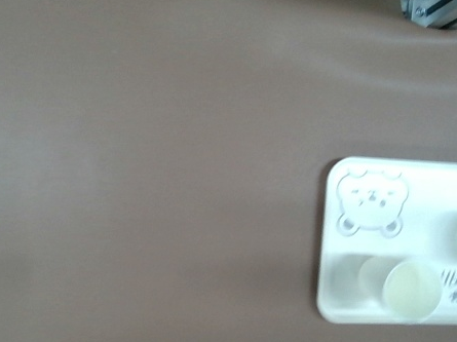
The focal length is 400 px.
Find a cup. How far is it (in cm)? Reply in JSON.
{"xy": [406, 287], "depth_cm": 48.2}
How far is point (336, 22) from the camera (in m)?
0.511
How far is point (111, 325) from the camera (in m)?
0.516
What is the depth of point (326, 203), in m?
0.528
